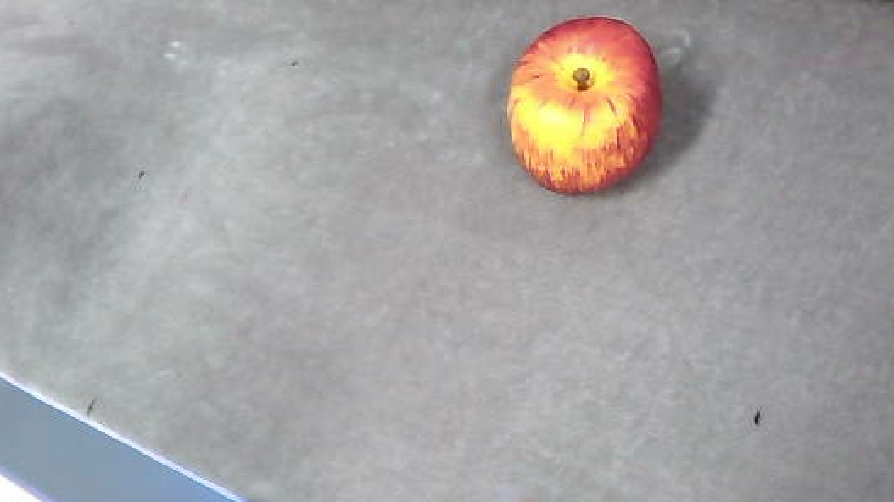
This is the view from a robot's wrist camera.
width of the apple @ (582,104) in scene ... 6.7 cm
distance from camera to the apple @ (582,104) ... 32.9 cm
